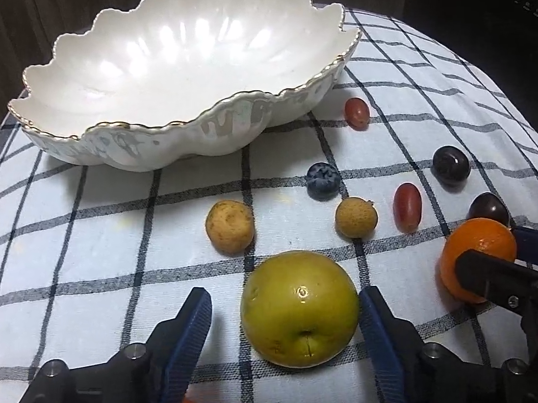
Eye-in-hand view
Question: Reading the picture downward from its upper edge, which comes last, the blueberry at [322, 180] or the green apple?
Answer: The green apple

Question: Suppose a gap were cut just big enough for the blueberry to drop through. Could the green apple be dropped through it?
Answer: No

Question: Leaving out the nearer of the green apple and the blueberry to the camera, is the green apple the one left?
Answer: No

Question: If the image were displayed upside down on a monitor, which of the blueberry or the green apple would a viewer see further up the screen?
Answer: The green apple

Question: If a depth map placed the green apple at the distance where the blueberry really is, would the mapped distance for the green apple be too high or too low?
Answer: Too high

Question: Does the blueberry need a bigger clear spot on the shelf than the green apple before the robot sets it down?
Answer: No

